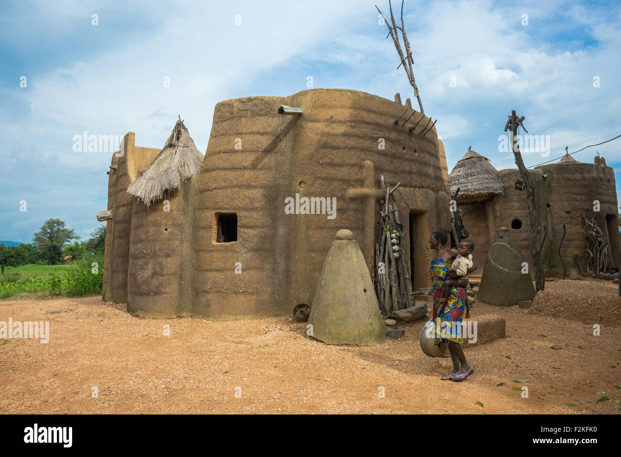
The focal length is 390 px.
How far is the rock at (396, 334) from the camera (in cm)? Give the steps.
Edges: (386, 333), (405, 333)
Actual size ≈ 30.6 cm
Apparent size = 405 − 386 = 19 px
Distance from the camera = focal length × actual size / apparent size = 390 × 30.6 / 19 = 628.1 cm
